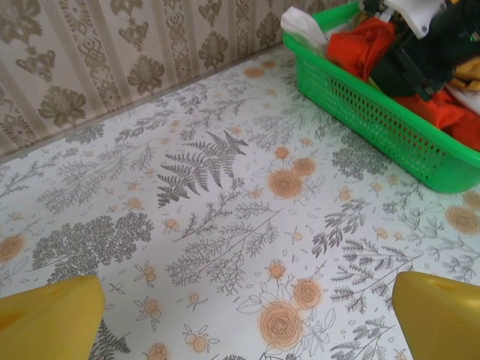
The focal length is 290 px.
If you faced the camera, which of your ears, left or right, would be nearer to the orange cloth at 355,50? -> Left
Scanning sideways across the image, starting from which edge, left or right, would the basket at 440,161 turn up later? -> Left
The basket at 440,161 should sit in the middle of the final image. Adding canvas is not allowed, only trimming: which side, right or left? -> Left
